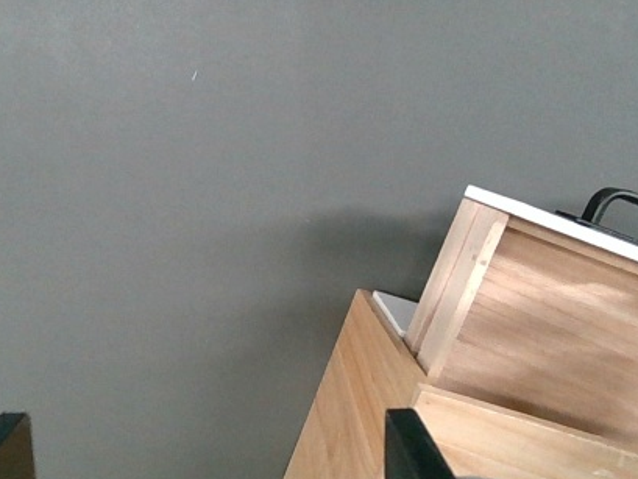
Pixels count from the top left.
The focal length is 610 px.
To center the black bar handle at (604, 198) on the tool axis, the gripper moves 25.7 centimetres right and 5.6 centimetres up.
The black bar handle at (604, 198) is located 37.1 centimetres from the end effector's fingertips.
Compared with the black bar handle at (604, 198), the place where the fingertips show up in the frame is lower.
